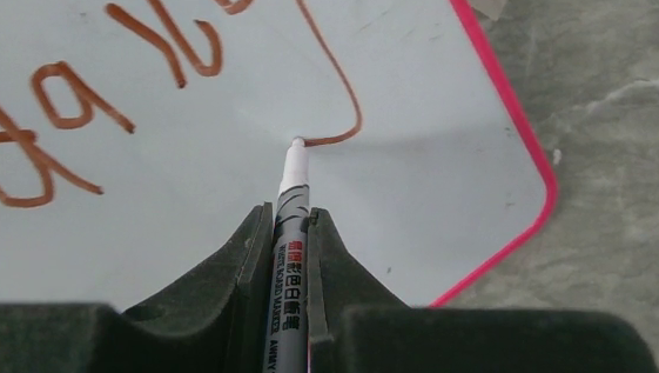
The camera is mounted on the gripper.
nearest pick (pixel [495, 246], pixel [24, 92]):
pixel [24, 92]
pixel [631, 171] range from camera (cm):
26
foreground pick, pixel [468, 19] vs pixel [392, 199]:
pixel [468, 19]
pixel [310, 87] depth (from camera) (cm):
18
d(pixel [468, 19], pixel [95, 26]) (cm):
12
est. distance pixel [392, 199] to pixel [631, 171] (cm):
14
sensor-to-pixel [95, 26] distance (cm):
14
